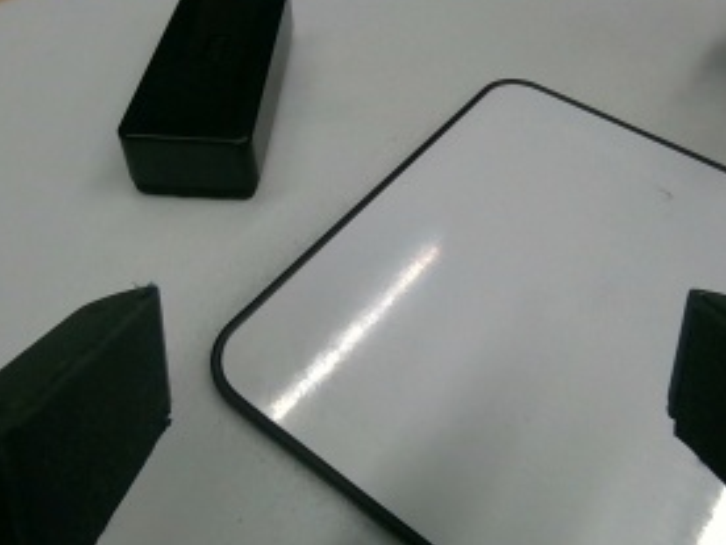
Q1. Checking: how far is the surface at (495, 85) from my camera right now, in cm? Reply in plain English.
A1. From where the picture was taken, the surface at (495, 85) is about 27.2 cm away.

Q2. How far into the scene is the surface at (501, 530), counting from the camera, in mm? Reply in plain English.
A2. The distance between the lens and the surface at (501, 530) is 152 mm.

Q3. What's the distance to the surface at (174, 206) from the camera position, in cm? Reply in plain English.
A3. The surface at (174, 206) appears at a camera distance of 22.3 cm.

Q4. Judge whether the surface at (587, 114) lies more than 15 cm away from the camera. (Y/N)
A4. Y

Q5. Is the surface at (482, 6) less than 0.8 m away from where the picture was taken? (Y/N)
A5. Y

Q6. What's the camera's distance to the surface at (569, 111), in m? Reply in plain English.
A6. Relative to the camera, the surface at (569, 111) sits at a depth of 0.263 m.

